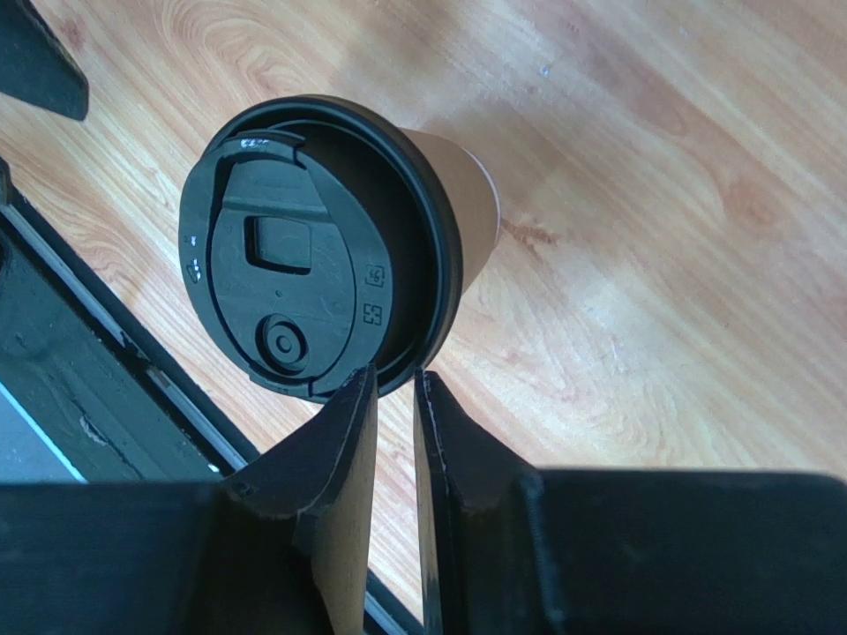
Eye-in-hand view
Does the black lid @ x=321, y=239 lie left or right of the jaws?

left

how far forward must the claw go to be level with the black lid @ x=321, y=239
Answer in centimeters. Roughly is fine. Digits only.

2

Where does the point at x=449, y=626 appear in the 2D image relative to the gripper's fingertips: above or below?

below

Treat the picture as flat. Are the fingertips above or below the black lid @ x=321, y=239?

below

